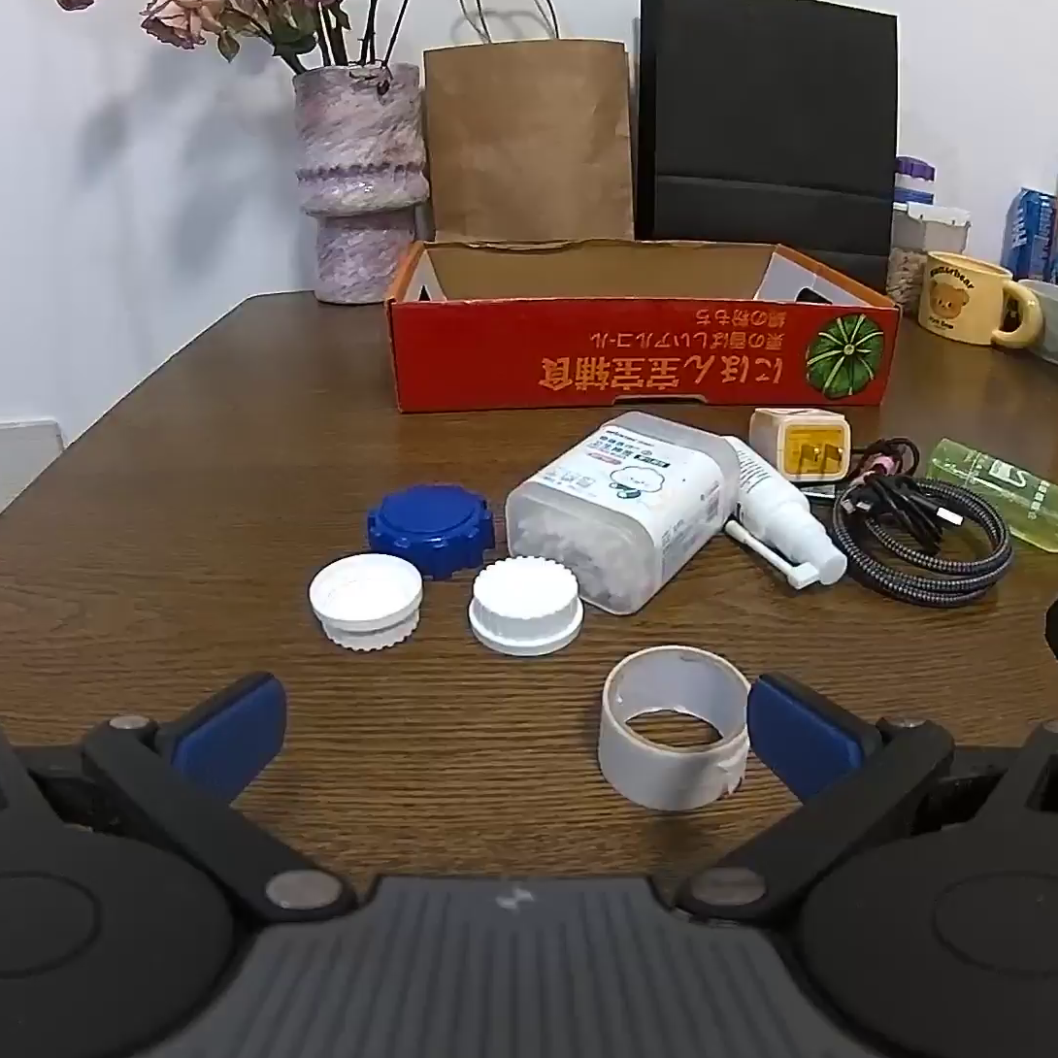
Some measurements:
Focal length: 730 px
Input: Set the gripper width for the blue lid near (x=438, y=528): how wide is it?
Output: 5.2 cm
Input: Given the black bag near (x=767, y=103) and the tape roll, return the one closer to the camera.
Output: The tape roll
